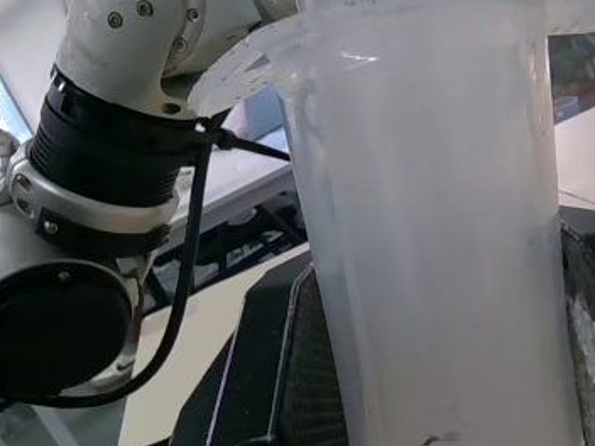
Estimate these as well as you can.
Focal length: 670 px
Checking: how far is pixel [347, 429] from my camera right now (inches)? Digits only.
3.4
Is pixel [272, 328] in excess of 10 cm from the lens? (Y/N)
N
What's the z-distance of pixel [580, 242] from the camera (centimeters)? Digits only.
7.3
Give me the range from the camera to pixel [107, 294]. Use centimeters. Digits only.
28.3
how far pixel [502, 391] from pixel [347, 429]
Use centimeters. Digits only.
2.0
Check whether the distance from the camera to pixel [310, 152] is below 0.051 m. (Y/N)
N
